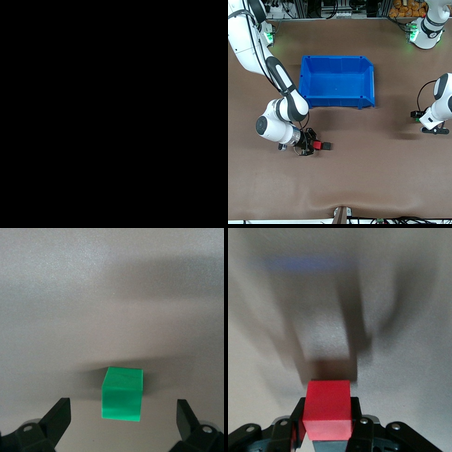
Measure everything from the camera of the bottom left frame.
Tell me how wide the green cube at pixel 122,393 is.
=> Approx. 3.2 cm.
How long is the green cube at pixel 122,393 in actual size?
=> Approx. 4.6 cm.
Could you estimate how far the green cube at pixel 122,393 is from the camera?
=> Approx. 14.6 cm.
